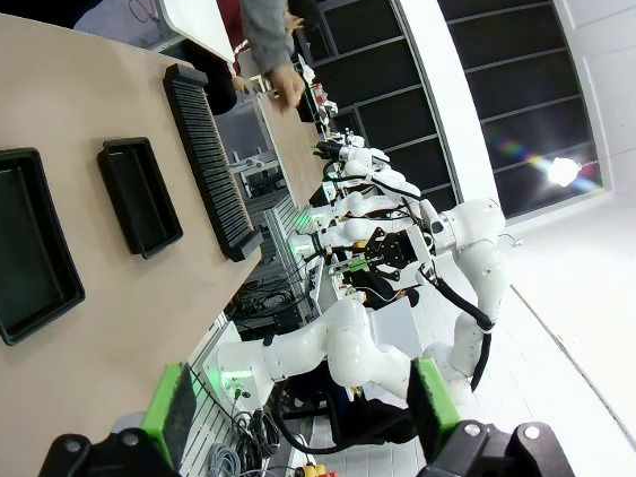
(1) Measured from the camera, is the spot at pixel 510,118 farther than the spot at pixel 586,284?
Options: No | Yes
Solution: Yes
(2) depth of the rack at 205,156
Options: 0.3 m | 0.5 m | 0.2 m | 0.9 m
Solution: 0.9 m
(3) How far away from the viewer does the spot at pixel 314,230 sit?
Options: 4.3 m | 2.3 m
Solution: 2.3 m
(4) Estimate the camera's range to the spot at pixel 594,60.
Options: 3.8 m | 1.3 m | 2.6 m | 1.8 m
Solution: 3.8 m
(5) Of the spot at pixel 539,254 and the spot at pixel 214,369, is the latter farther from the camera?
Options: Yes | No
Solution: No
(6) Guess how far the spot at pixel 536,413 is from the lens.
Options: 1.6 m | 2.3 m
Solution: 2.3 m
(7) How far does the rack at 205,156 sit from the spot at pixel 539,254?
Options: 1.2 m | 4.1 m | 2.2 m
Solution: 4.1 m
